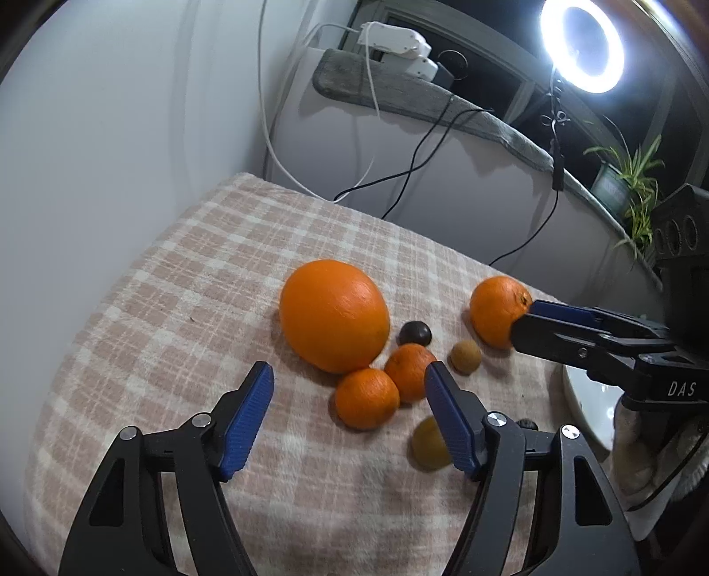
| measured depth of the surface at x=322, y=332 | 15 cm |
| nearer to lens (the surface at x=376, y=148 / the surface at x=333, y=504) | the surface at x=333, y=504 |
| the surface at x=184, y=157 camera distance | 19 cm |
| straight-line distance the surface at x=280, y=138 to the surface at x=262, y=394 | 43 cm |
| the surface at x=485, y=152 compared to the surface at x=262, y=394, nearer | the surface at x=262, y=394 |
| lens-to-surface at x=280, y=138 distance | 40 cm |
